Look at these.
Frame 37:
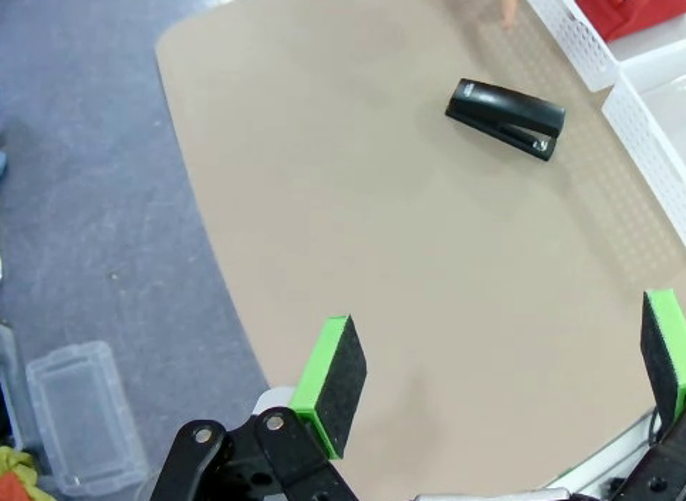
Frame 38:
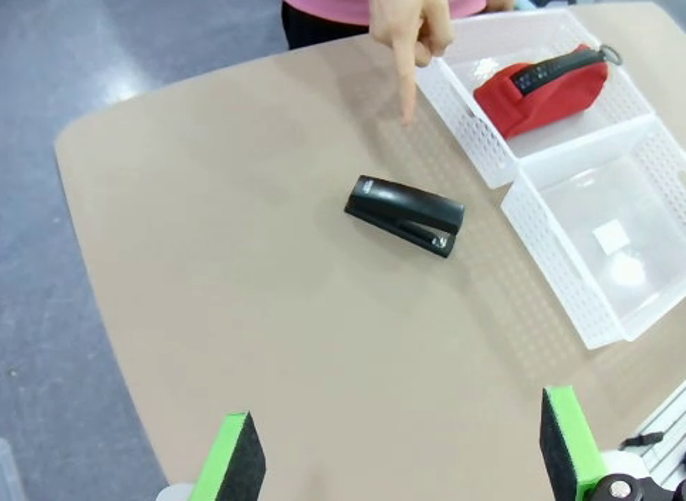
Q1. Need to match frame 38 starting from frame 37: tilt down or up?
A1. up

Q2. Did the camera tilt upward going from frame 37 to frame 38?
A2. yes

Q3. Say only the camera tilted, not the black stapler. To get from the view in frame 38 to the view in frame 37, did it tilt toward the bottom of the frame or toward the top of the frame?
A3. toward the bottom of the frame

